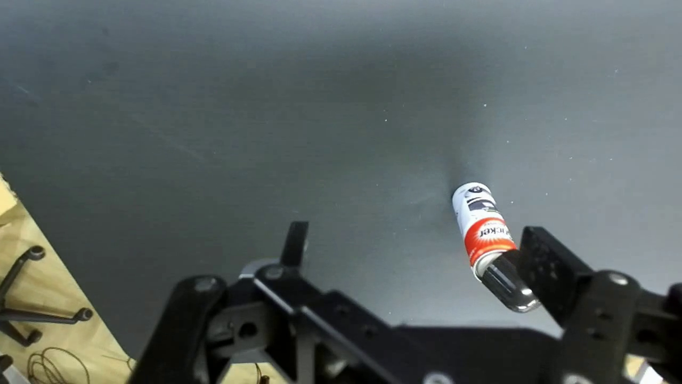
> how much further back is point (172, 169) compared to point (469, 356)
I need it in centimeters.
It's 47.7 centimetres farther away.
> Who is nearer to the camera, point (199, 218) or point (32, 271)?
Point (199, 218), it seems.
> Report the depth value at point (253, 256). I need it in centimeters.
It's 64.4 centimetres away.
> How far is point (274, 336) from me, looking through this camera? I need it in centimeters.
Maybe 11.7 centimetres.
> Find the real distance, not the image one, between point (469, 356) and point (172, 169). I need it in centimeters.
It comes to 55.5 centimetres.
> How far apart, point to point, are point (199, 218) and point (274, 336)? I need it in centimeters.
Straight line: 53.4 centimetres.
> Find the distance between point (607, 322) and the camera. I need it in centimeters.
That's 8.9 centimetres.
